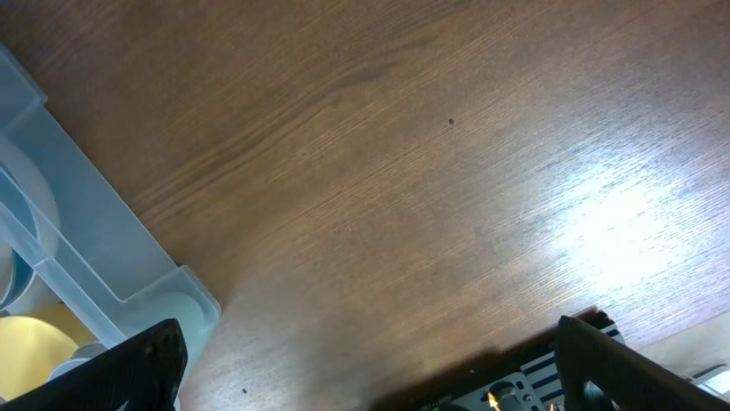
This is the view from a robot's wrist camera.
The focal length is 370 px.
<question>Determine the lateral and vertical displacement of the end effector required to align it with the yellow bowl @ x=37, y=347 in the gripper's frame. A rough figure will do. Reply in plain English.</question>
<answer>Move 318 millimeters to the left and 205 millimeters down.</answer>
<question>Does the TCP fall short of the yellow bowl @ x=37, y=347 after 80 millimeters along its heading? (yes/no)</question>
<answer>Yes</answer>
